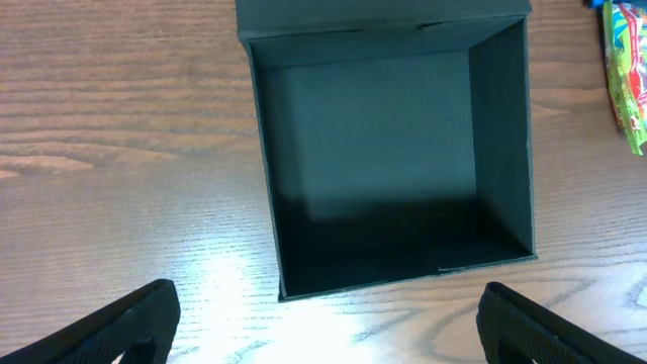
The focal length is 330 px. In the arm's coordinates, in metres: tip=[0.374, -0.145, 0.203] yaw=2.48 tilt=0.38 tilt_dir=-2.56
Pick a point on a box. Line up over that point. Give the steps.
Box: pixel (389, 79)
Spot straight below the gripper: (296, 196)
Gap right in the image ≈ 0.085 m
Gap up in the image ≈ 0.107 m
Image right, in the arm's axes = (cos(yaw), sin(yaw)) = (cos(2.48), sin(2.48)) = (-0.789, 0.614)
Image up, in the arm's axes = (-sin(yaw), cos(yaw)) = (-0.614, -0.789)
Move = gap right × image right + gap up × image up = 0.085 × (-0.789, 0.614) + 0.107 × (-0.614, -0.789) = (-0.133, -0.032) m
Goal = tip + move = (0.374, -0.145) + (-0.133, -0.032) = (0.241, -0.177) m
Distance to move = √((-0.133)² + (-0.032)²) = 0.137 m
Already lined up (within 0.02 m)? 0.137 ≥ 0.02, so no
